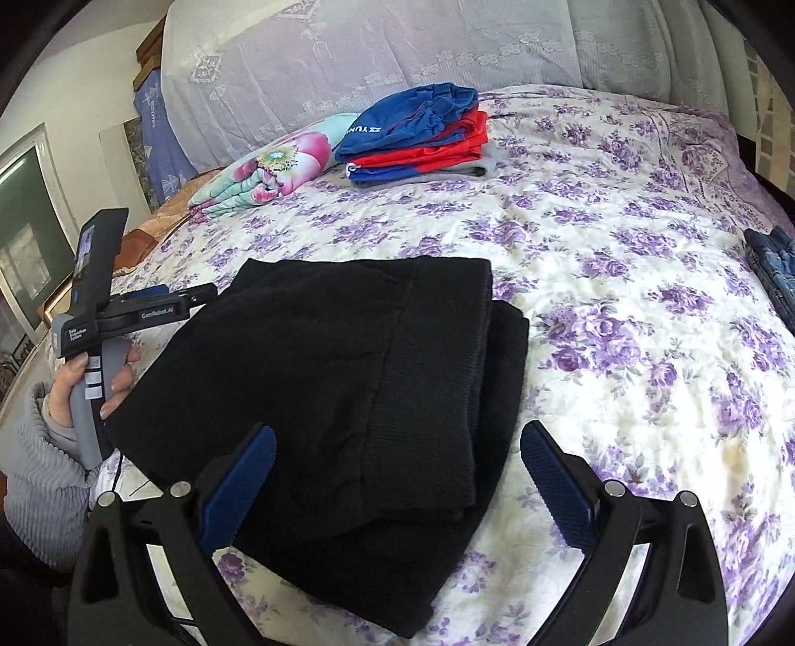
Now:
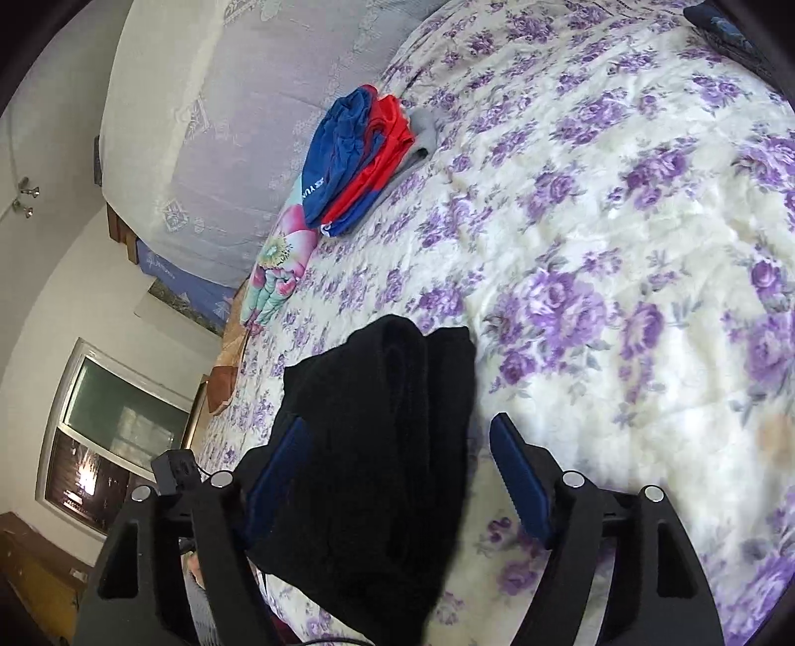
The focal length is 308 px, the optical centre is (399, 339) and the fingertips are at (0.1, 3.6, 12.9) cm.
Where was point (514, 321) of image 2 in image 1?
[569, 328]
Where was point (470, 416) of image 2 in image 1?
[520, 381]
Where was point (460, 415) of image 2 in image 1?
[523, 373]
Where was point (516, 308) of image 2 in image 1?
[572, 320]
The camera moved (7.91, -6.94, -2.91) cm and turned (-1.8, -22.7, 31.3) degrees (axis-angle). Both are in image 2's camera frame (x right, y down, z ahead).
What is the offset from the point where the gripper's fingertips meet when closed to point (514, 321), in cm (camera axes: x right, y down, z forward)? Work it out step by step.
In image 1: (569, 328)
Lens distortion: too large to triangulate
Estimated depth ~ 14.5 cm
Right of the camera ~ 5.7 cm
Down from the camera ~ -0.9 cm
From the fingertips = (right, down, depth) - fingertips = (5.7, -0.9, 14.5) - (0.1, 3.6, 12.9) = (5.6, -4.5, 1.6) cm
Between the fingers? no
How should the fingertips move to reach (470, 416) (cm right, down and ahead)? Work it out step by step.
In image 1: (520, 381)
Lens distortion: small
Corrected for the turn = (520, 381) rotated by (1.8, 22.7, -31.3) degrees = (694, 253)
Parallax in x = 694 - 470 = 224 px
Pixels from centre = 694 - 399 = 295 px
Depth = (focal length * move right - pixels from centre * move ahead) / parallax = (308 * 7.91 - 295 * (-2.91)) / 224 = (2436.28 - (-858.45)) / 224 = 3294.73 / 224 = 14.7 cm
Right of the camera ~ 3.5 cm
Down from the camera ~ 3.9 cm
From the fingertips = (right, down, depth) - fingertips = (3.5, 3.9, 14.7) - (0.1, 3.6, 12.9) = (3.4, 0.3, 1.8) cm
Between the fingers? no
